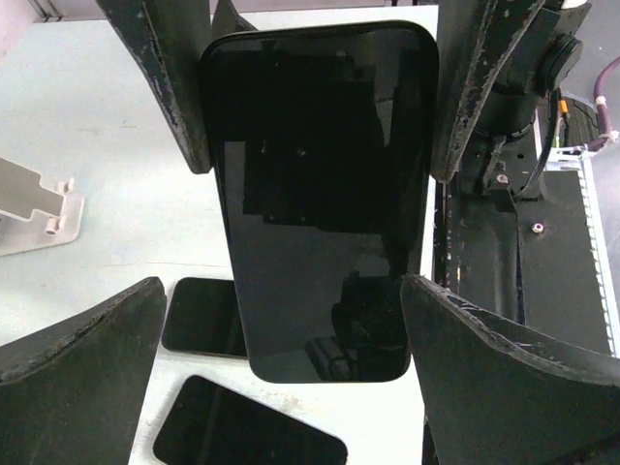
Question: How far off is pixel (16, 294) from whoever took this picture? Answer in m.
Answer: It's 0.425 m away.

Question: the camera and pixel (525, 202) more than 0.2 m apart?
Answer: yep

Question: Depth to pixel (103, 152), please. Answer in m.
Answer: Its depth is about 0.520 m.

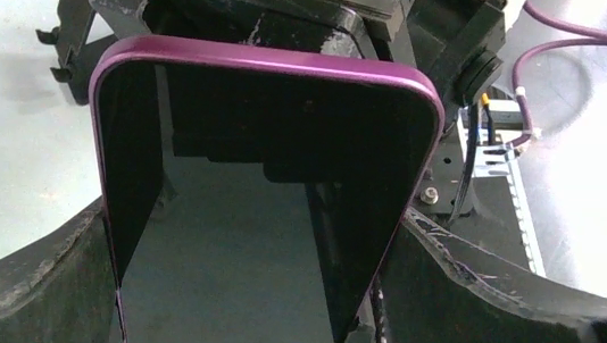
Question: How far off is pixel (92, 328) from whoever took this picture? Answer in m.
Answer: It's 0.097 m away.

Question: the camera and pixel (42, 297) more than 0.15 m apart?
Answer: nope

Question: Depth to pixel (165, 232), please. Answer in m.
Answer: Its depth is about 0.116 m.

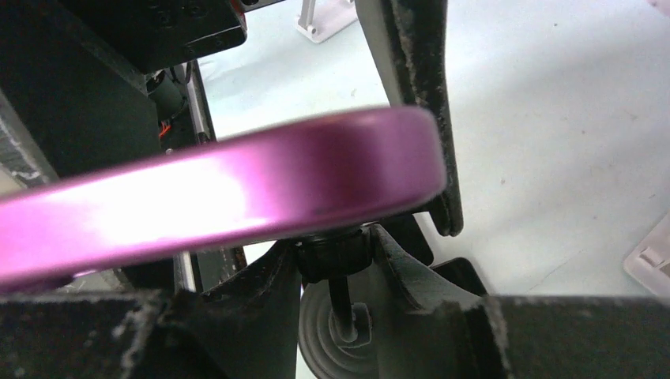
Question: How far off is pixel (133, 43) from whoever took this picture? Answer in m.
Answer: It's 0.107 m away.

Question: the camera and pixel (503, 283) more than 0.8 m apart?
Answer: nope

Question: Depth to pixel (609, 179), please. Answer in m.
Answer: Its depth is about 0.403 m.

